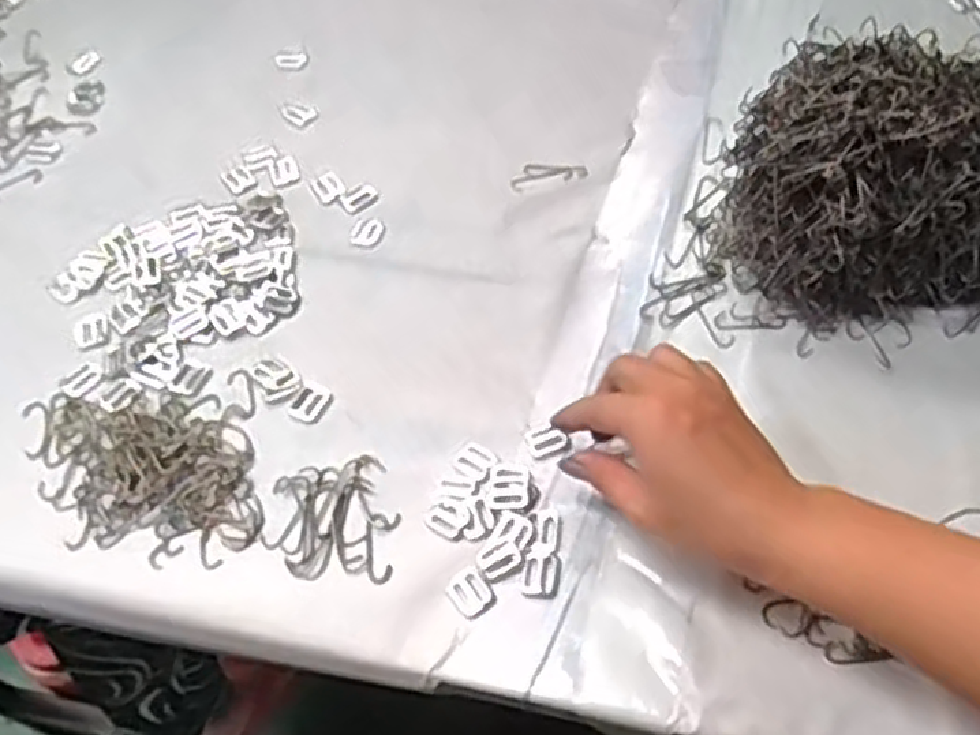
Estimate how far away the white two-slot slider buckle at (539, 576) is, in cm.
47.1
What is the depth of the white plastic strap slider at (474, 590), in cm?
46.6
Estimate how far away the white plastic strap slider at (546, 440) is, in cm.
50.9
